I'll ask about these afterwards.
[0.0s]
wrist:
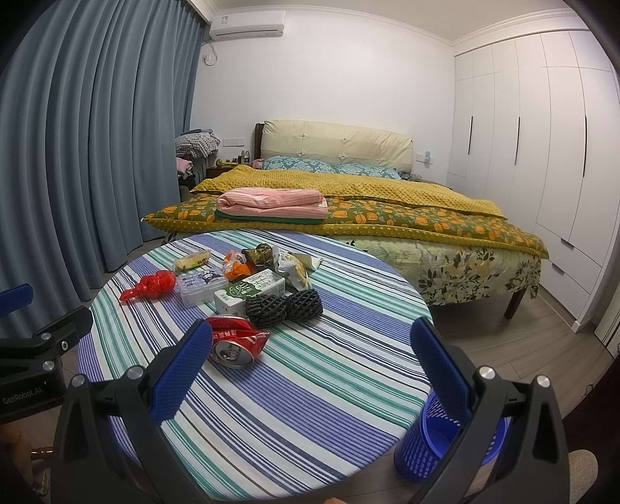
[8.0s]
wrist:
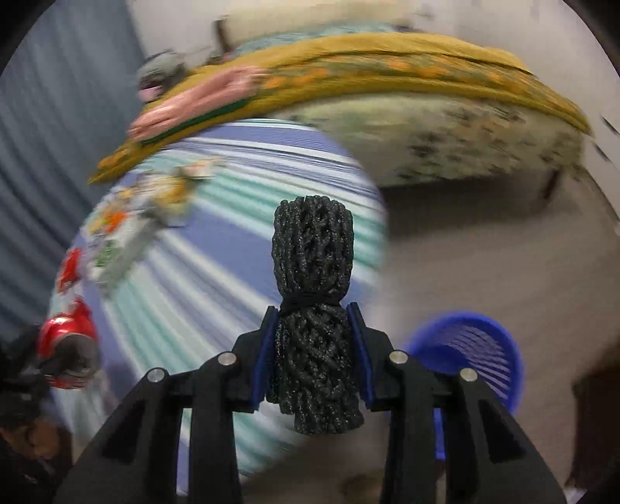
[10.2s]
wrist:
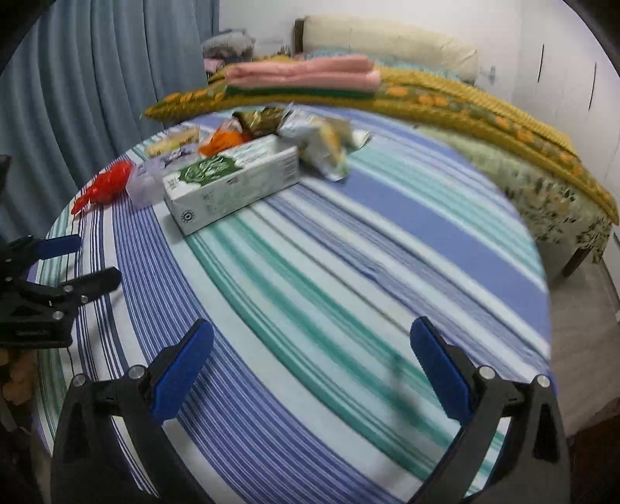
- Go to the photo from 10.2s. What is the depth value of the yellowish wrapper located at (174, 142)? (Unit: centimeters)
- 28 centimeters
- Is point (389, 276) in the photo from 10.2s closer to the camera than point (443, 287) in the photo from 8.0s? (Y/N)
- Y
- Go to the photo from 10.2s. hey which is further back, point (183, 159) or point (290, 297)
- point (183, 159)
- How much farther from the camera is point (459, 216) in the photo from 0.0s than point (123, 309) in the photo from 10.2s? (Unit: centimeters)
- 87 centimeters
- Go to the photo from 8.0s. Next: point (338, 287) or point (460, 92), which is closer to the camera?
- point (338, 287)
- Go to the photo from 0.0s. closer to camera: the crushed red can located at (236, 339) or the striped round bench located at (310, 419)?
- the striped round bench
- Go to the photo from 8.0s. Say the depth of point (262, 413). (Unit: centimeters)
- 15 centimeters
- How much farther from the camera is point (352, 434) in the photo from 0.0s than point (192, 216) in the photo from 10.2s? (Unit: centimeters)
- 3 centimeters
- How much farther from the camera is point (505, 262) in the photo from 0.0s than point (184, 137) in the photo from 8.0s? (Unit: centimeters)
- 32 centimeters
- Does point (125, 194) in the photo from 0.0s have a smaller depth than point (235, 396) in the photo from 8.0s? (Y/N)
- N
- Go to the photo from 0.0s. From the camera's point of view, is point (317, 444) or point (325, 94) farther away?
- point (325, 94)
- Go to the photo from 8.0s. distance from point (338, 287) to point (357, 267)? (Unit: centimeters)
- 9 centimeters
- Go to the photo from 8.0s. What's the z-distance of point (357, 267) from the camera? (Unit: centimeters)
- 20 centimeters
